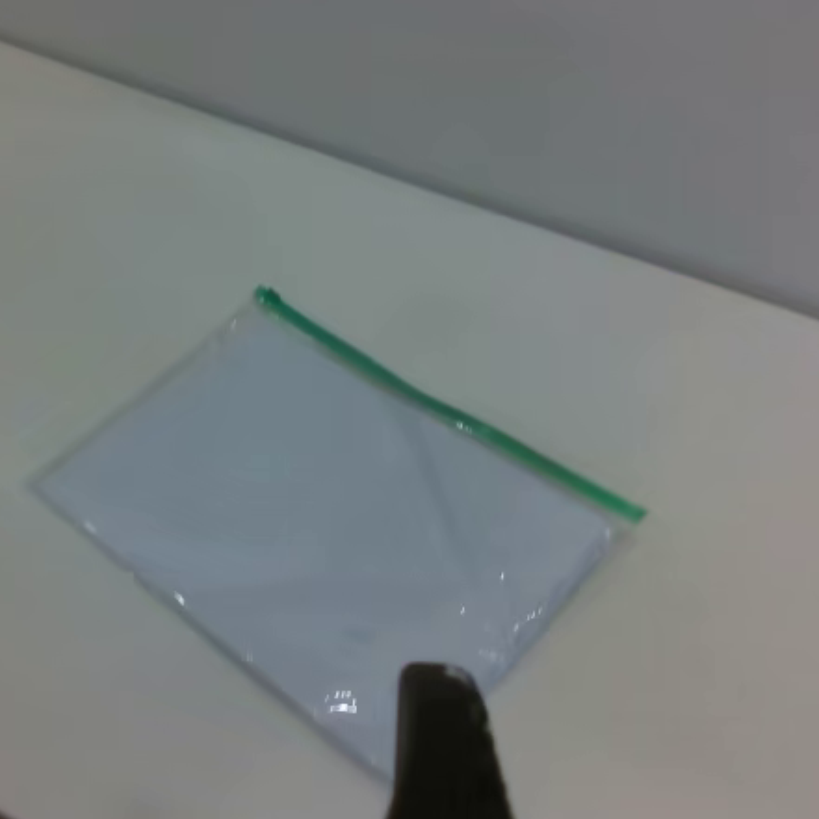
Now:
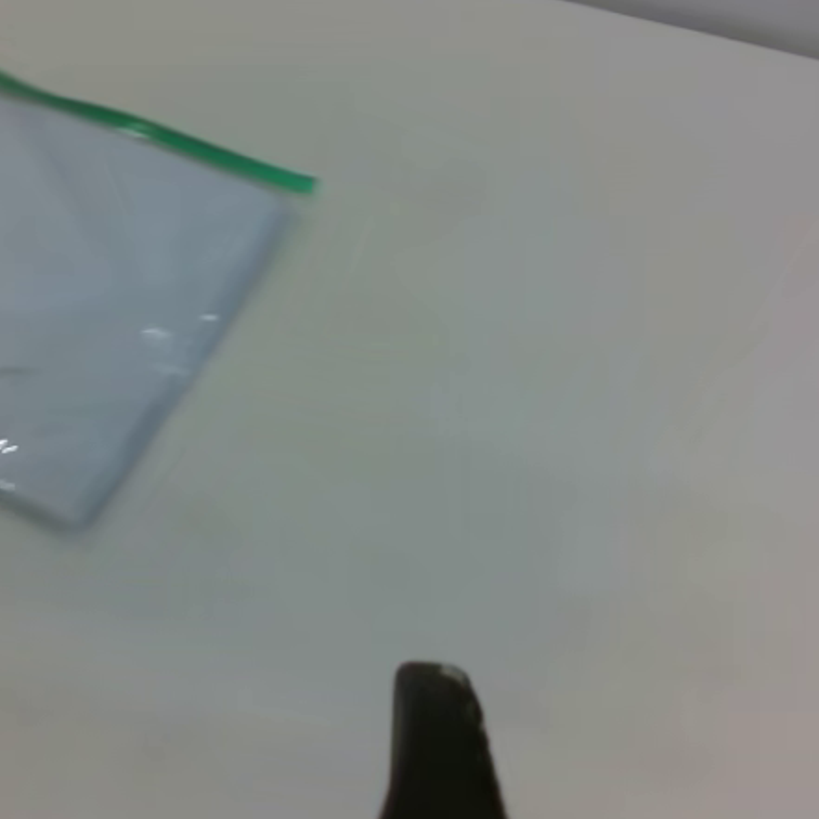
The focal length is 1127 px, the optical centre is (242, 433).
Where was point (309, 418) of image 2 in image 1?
[607, 735]
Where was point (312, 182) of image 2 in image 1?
[643, 513]
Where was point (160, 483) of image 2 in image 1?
hidden
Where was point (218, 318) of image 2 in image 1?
[540, 617]
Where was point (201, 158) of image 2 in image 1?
[546, 473]
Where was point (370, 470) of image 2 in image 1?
[655, 797]
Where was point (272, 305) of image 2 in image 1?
[589, 621]
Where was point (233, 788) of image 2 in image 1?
out of view
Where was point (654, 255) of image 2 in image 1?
out of view
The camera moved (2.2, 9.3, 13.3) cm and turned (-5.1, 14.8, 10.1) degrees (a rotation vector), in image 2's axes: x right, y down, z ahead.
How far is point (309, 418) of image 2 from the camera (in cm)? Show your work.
Same point in image 1: (607, 735)
Lens distortion: small
Without the rotation = (607, 735) rotated by (5.1, -14.8, -10.1) degrees = (337, 578)
Shift in y = 578 - 418 = 160 px
Pixels from centre = 578 - 433 = 145 px
Depth = (focal length * move down - pixels from centre * move ahead) / shift = (1127 * 9.3 - 145 * 13.3) / 160 = (10481.1 - 1928.5) / 160 = 8552.6 / 160 = 53.5 cm
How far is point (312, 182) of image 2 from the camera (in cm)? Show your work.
Same point in image 1: (643, 513)
Lens distortion: small
Without the rotation = (643, 513) rotated by (5.1, -14.8, -10.1) degrees = (336, 368)
Shift in y = 368 - 182 = 186 px
Pixels from centre = 368 - 433 = -65 px
Depth = (focal length * move down - pixels from centre * move ahead) / shift = (1127 * 9.3 - (-65) * 13.3) / 186 = (10481.1 - (-864.5)) / 186 = 11345.6 / 186 = 61.0 cm
